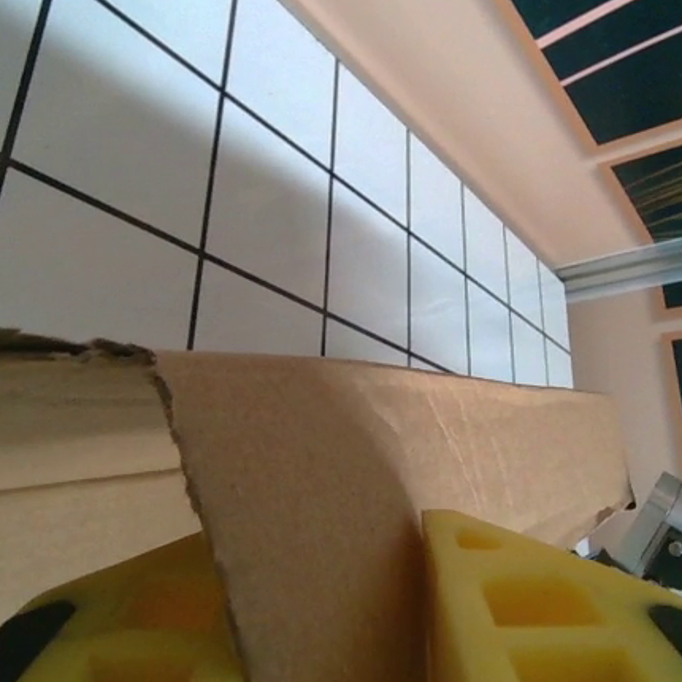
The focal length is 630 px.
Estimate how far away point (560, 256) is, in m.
0.834
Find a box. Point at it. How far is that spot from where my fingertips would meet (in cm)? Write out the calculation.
Where the fingertips would meet: pixel (356, 538), depth ≈ 9.4 cm
Box: pixel (30, 471), depth ≈ 21.9 cm
Forward = object depth - fingertip depth = 21.9 - 9.4 = 12.5 cm
Right of the fingertips ≈ -11.3 cm
Down from the fingertips ≈ 2.3 cm
Straight-line distance = sqrt(forward^2 + right^2 + down^2) = sqrt(12.5^2 + (-11.3)^2 + 2.3^2) = 17.0 cm
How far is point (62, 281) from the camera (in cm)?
25.0
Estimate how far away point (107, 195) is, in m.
0.275
